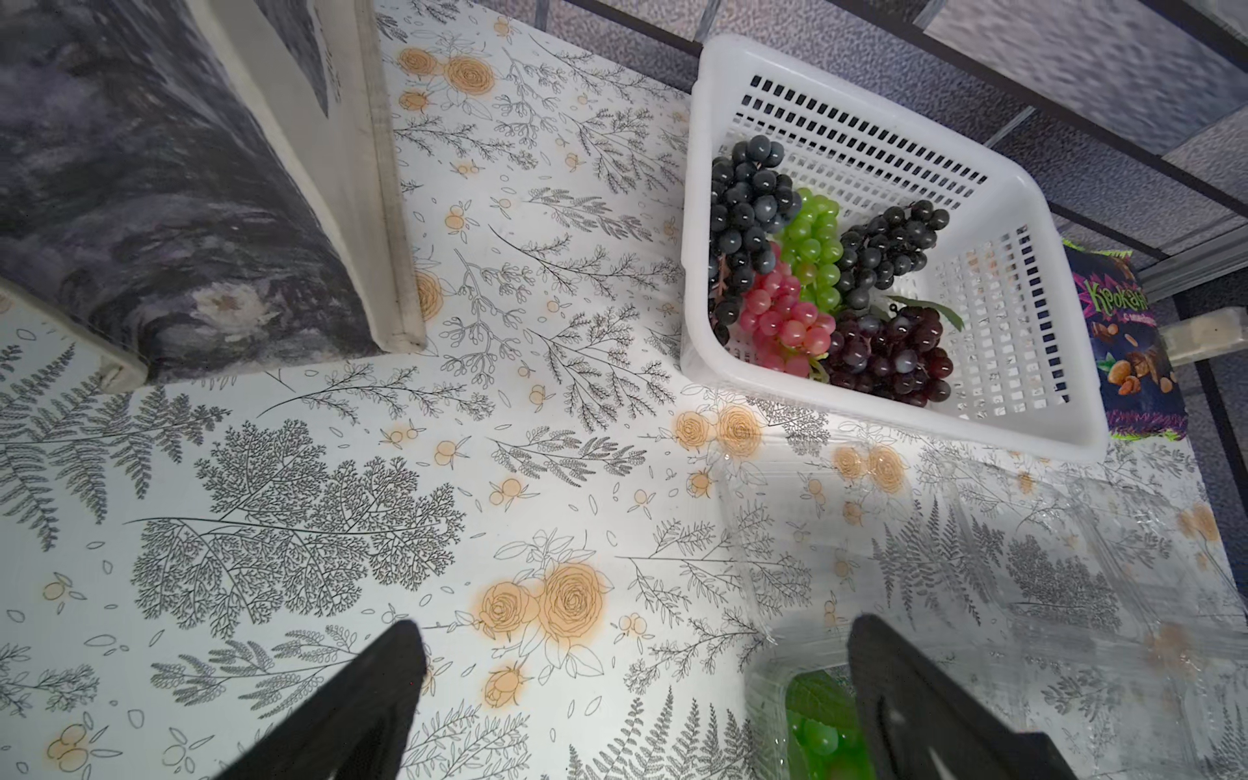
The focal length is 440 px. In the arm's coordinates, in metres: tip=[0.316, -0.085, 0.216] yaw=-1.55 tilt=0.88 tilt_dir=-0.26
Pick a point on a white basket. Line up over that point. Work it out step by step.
White basket: pixel (873, 155)
Going straight down, the gripper lands at: (527, 589)
Gap right in the image ≈ 0.268 m
Gap up in the image ≈ 0.333 m
Image right, in the arm's axes = (cos(yaw), sin(yaw)) = (cos(-1.55), sin(-1.55)) = (0.021, -1.000)
Image up, in the arm's axes = (-sin(yaw), cos(yaw)) = (1.000, 0.021)
Move = gap right × image right + gap up × image up = 0.268 × (0.021, -1.000) + 0.333 × (1.000, 0.021) = (0.339, -0.261) m
Target = tip + move = (0.316, -0.085) + (0.339, -0.261) = (0.655, -0.346) m
Distance to move = √(0.339² + (-0.261)²) = 0.428 m
Lined up already (within 0.02 m)? 0.428 ≥ 0.02, so no
